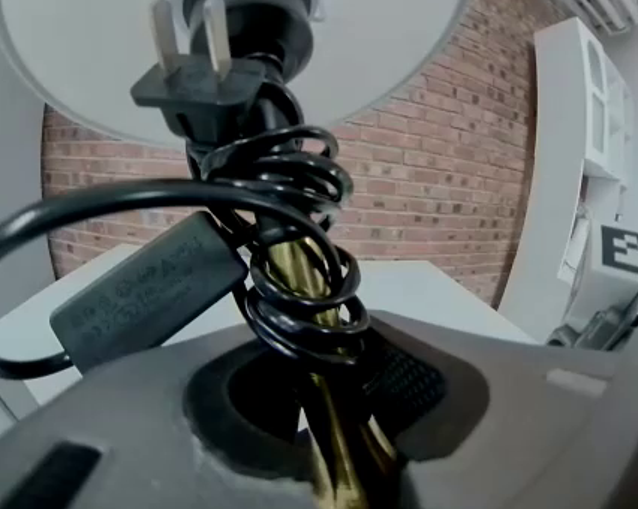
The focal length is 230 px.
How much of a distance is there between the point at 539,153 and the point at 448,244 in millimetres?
643

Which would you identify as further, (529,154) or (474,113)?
(529,154)

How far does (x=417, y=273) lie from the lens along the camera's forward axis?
791mm

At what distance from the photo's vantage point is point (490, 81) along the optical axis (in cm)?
64.7

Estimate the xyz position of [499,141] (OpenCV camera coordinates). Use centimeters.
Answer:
(82.2, -47.4, 75.6)

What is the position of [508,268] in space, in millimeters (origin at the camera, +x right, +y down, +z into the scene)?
(1025, 126, 1028)

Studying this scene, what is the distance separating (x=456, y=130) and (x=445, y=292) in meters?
0.630

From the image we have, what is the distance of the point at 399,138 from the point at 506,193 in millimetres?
652

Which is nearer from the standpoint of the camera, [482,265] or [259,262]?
[259,262]

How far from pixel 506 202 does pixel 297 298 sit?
1.234 meters

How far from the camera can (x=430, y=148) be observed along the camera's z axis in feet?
2.412

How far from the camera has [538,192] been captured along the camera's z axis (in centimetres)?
75.8

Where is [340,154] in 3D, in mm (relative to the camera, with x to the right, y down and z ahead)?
(72, -335, 707)

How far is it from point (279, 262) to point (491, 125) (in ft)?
3.751

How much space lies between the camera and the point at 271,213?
76 mm

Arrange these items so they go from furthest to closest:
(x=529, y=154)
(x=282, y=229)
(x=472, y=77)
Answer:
(x=529, y=154), (x=472, y=77), (x=282, y=229)

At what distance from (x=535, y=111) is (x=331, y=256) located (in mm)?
1452

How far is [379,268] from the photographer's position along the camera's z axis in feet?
2.676

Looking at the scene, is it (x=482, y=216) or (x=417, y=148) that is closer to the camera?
(x=417, y=148)

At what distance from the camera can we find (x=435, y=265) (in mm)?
929

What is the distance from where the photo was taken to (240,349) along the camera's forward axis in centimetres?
8.1

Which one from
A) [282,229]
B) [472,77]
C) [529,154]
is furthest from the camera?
[529,154]

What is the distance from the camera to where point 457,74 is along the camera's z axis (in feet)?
2.056
